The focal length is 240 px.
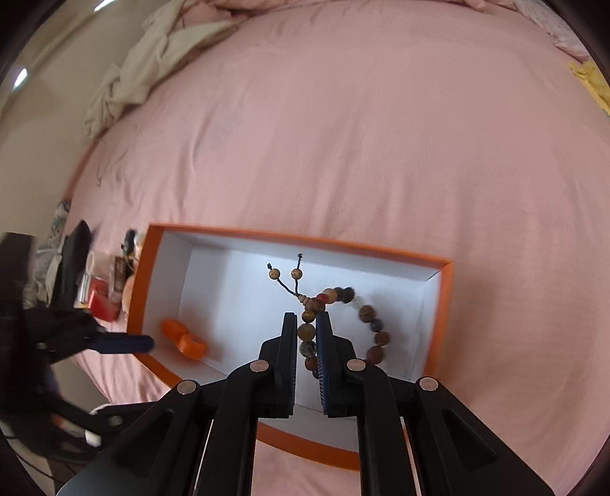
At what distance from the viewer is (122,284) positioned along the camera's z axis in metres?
0.231

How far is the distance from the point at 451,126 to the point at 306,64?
0.219m

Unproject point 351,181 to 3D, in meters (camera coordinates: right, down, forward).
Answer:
(0.040, -0.066, 0.186)

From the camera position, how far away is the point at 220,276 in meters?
0.193

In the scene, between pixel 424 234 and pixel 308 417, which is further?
pixel 424 234

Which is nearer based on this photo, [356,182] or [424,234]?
[424,234]

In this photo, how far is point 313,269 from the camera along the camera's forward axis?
0.176 meters

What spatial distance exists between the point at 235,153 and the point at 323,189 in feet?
0.364

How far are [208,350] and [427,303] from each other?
0.577 ft

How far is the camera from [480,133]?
16.6 centimetres

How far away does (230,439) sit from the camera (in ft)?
0.144

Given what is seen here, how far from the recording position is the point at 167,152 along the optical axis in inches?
10.24

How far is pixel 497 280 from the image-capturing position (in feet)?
0.444

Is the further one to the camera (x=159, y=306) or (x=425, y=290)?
(x=159, y=306)

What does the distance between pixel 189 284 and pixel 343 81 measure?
0.288 metres

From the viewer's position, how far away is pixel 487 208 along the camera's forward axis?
150mm

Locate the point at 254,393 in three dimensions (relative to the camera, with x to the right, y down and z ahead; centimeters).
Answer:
(-1.6, 4.2, 6.5)
